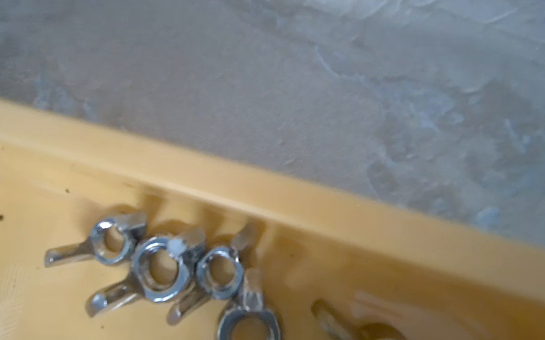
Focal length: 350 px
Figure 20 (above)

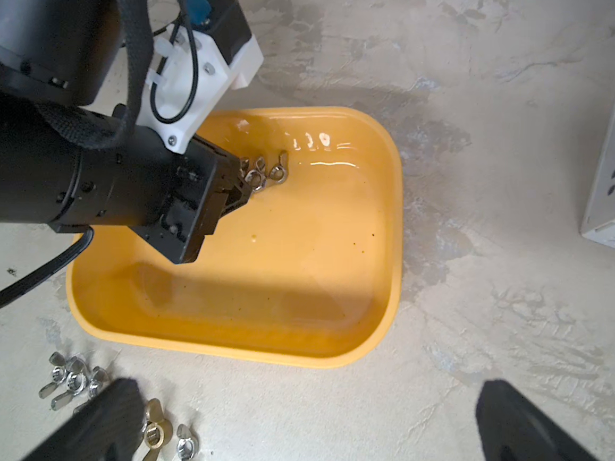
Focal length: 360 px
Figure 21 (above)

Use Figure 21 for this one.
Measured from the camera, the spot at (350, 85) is 13.1 inches away.
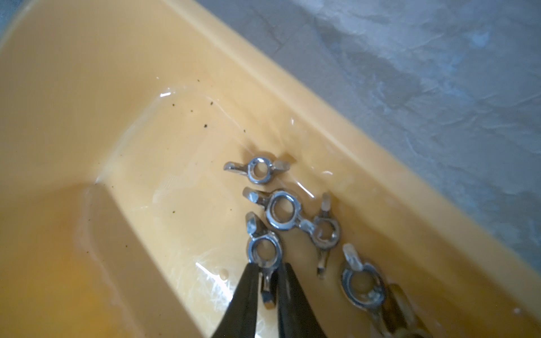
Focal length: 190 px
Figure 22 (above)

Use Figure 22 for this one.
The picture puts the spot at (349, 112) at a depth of 4.3 inches.
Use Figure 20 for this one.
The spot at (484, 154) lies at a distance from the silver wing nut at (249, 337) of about 3.5 inches.
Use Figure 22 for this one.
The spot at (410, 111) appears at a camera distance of 4.0 inches.
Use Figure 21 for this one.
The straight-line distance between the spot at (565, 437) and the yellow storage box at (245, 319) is 10.0 inches.
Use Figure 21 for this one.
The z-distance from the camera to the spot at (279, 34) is 14.3 inches.
